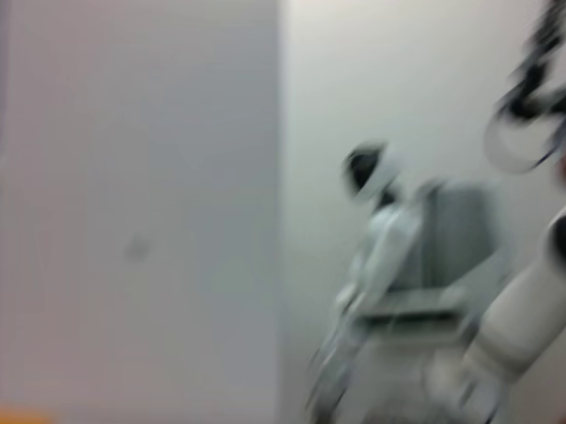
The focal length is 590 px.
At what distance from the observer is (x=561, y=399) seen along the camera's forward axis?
7.084 feet

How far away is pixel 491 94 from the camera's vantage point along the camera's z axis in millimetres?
2576

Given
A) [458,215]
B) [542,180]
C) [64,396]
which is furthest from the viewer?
[542,180]

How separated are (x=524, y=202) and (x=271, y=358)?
6.627 feet

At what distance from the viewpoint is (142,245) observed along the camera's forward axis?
0.825 m

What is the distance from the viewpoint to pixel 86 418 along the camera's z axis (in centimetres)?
80.9

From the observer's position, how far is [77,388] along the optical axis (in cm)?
80.9

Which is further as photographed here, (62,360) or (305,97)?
(305,97)

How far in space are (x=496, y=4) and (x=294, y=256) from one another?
138.7cm

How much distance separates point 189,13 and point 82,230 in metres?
0.345

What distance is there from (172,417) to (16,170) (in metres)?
0.404

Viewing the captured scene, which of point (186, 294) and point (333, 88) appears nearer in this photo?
point (186, 294)

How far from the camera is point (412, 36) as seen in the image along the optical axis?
2.572 meters

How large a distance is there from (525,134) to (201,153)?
208.8cm

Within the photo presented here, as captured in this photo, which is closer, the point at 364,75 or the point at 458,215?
the point at 458,215

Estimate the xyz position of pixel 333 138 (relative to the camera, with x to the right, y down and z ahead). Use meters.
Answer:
(0.217, -0.317, 2.560)

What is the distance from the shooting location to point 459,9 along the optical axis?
2593 millimetres

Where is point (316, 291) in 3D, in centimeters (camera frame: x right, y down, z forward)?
(14.4, 34.7, 258.7)

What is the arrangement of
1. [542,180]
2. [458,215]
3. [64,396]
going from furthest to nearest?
[542,180], [458,215], [64,396]

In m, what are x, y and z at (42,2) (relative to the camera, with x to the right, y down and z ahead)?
(-0.339, -0.296, 0.838)

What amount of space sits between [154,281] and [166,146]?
19.1cm

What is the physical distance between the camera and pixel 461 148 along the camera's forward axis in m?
2.549

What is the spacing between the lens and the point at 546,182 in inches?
100.21
